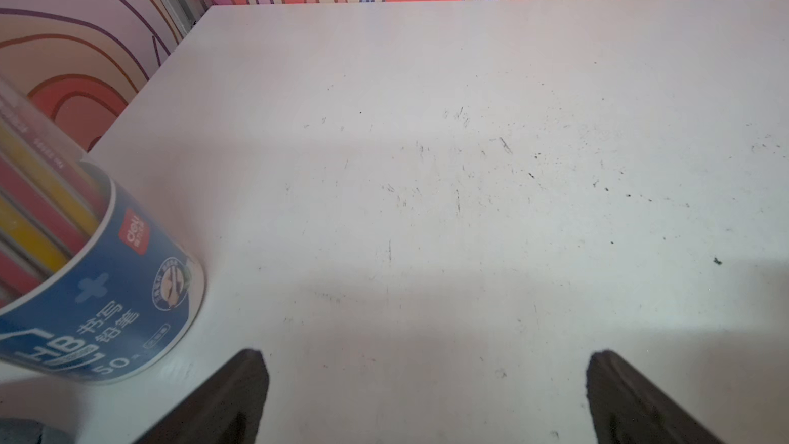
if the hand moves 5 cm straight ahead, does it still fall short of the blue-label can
No.
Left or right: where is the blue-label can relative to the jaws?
left
